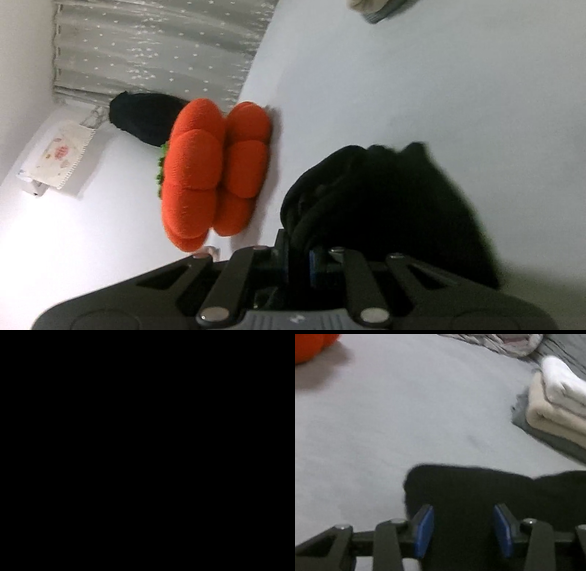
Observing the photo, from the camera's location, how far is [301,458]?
22.3cm

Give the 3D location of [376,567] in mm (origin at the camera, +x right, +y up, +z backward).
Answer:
(-19, -34, -68)

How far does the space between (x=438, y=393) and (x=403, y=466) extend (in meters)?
0.215

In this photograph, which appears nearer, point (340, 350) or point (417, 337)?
point (340, 350)

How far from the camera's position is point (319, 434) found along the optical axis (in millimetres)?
259

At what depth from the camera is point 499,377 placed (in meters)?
0.657

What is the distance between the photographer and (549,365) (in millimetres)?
450

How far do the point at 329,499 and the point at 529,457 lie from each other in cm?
28.8

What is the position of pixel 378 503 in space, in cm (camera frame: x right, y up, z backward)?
(-5.5, -4.5, -21.6)

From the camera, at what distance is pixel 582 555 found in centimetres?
7.0

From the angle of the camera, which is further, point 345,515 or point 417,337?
point 417,337

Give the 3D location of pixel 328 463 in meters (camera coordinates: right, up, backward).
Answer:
(-0.110, -0.011, -0.232)

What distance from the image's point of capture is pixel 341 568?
6.9 cm

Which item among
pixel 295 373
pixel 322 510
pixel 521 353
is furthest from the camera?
pixel 521 353

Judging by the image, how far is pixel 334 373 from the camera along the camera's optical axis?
0.381 m

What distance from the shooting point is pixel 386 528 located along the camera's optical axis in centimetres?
9.5

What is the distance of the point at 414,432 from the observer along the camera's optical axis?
0.324 metres

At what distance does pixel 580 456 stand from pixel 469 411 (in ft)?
0.730

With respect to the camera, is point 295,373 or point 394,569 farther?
point 295,373

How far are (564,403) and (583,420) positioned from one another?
44 millimetres

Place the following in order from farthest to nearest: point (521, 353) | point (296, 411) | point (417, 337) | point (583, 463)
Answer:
1. point (521, 353)
2. point (417, 337)
3. point (583, 463)
4. point (296, 411)

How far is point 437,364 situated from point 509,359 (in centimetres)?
45.4

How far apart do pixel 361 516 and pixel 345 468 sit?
0.191ft
